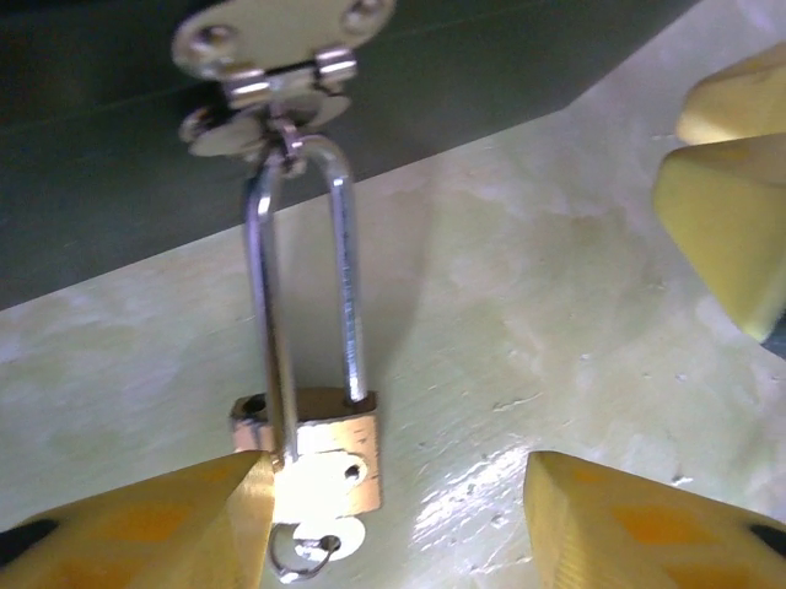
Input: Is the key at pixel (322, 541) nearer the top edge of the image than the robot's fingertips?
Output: No.
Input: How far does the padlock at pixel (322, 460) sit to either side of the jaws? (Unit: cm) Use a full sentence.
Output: Centering the tool tip on the padlock at pixel (322, 460) calls for a sideways translation of 1.6 cm left.
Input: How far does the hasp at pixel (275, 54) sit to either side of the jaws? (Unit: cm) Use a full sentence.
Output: Centering the tool tip on the hasp at pixel (275, 54) calls for a sideways translation of 1.5 cm left.
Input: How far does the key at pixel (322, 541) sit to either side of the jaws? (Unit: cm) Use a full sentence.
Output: Centering the tool tip on the key at pixel (322, 541) calls for a sideways translation of 1.7 cm left.
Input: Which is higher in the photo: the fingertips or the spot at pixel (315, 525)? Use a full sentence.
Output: The fingertips are higher in the photo.
